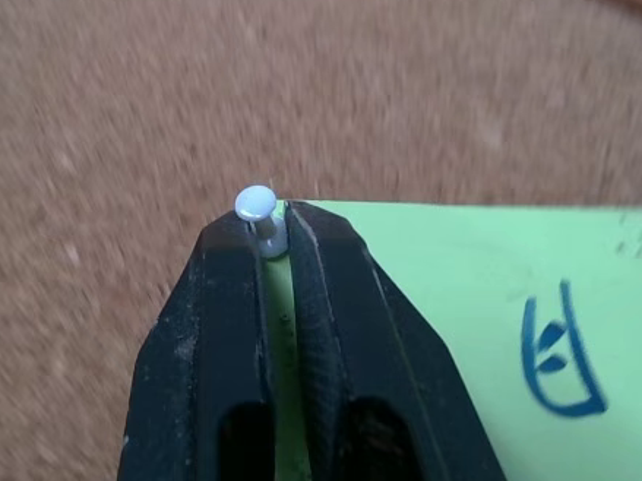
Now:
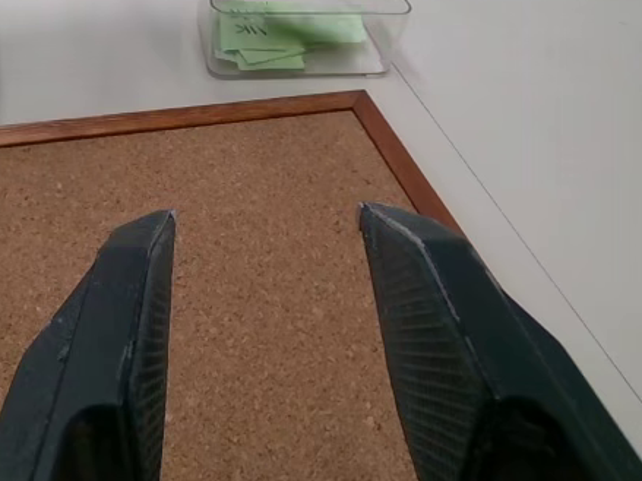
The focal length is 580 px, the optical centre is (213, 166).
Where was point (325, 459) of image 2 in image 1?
[195, 93]
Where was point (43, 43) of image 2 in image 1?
out of view
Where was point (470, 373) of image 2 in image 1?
on the gripper
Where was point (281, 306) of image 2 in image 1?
out of view
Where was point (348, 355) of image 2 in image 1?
out of view
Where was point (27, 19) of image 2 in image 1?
out of view
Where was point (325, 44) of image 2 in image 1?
out of view
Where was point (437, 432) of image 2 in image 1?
on the gripper
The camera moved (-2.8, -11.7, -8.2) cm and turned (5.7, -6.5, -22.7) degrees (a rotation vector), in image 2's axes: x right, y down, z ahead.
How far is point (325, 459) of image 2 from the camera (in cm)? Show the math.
Match in image 1: (195, 93)
Lens distortion: small
Without the rotation = (195, 93) rotated by (-5.7, 6.5, 22.7) degrees = (277, 161)
Disparity in y = 161 - 459 = -298 px
Pixels from centre = 161 - 166 = -5 px
Depth = (focal length × move down - pixels from centre × move ahead) / disparity = (580 × (-11.7) - (-5) × (-8.2)) / (-298) = (-6786 - 41) / (-298) = -6827 / (-298) = 22.9 cm
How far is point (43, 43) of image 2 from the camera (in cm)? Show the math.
Match in image 1: out of view, so can't triangulate
Depth by eye ≈ 43.0 cm
